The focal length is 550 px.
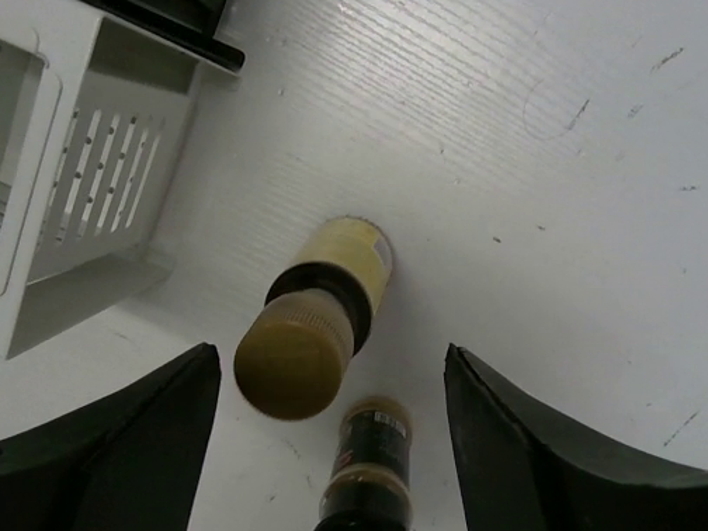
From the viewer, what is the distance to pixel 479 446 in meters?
0.11

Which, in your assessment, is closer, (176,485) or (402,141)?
(176,485)

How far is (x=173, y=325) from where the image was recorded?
0.30 m

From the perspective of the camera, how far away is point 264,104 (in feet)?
0.89

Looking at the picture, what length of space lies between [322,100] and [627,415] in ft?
0.74

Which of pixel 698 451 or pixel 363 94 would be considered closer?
pixel 363 94

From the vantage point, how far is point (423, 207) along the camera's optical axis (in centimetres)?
27.5

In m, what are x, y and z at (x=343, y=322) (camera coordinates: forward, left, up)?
(0.156, 0.003, -0.016)

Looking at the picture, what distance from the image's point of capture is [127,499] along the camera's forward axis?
8.8cm

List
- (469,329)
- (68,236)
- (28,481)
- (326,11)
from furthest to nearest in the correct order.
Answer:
(469,329), (326,11), (68,236), (28,481)

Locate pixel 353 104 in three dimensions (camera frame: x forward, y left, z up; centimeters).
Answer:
(26.8, 0.0, 7.7)

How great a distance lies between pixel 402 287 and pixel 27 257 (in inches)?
6.84

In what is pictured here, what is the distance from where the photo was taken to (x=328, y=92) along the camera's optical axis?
268 mm

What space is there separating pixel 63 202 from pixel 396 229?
152mm

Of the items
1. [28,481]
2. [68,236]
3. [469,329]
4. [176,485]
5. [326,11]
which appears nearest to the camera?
[28,481]

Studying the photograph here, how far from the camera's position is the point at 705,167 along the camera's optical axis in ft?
0.85

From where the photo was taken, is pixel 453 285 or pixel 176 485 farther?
pixel 453 285

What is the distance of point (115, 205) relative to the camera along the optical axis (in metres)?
0.22

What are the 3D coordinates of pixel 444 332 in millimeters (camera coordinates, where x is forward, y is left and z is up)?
(287, -47, -35)

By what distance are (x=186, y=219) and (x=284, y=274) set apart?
124 mm

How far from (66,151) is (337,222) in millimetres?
126

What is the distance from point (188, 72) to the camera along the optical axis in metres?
0.25

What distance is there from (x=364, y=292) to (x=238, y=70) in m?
0.14
